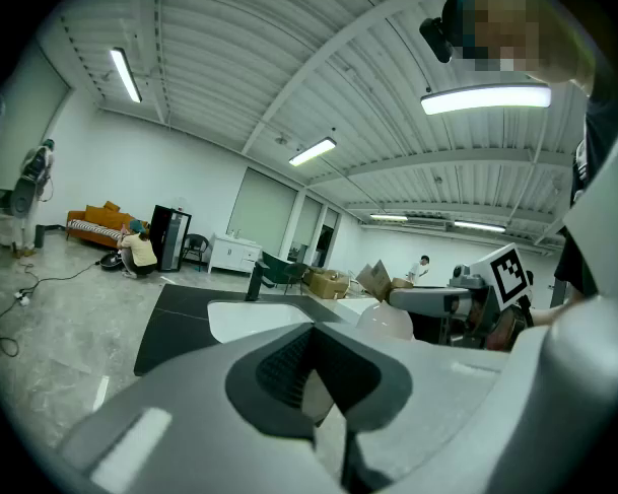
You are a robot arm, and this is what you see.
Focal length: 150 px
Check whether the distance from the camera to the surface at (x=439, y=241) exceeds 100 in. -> Yes.
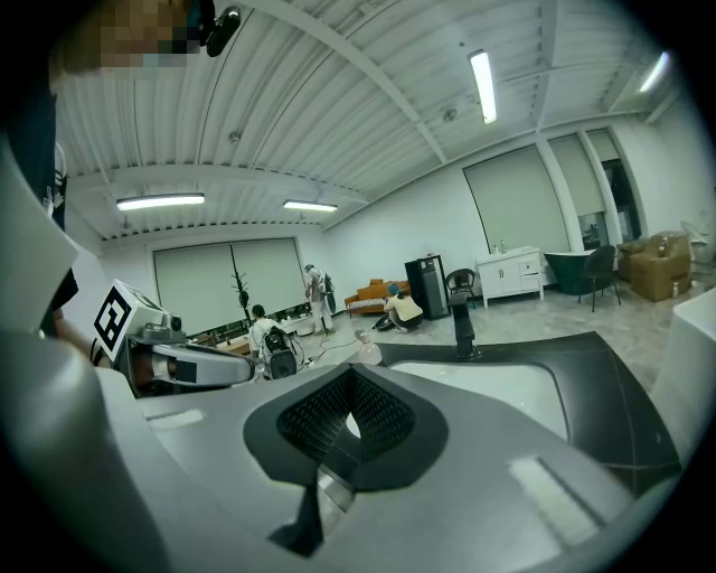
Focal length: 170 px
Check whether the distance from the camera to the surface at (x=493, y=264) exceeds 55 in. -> Yes.
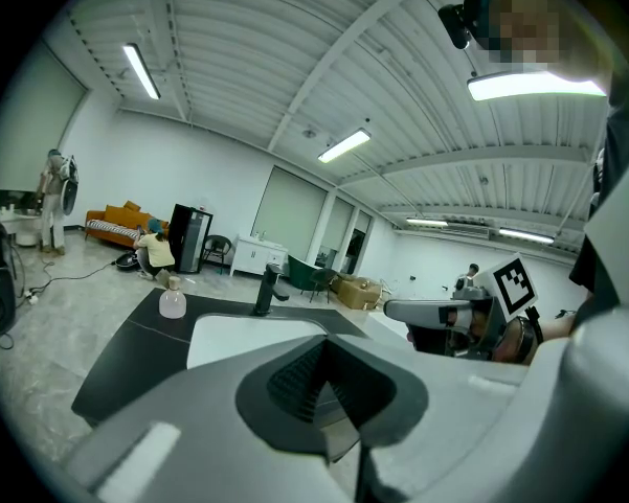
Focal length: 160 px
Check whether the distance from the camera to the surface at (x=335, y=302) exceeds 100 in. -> Yes.
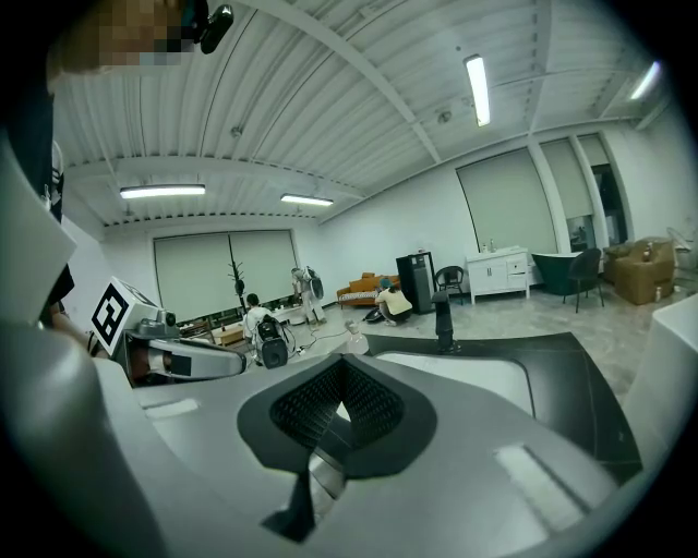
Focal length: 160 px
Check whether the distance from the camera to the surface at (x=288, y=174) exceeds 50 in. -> Yes.
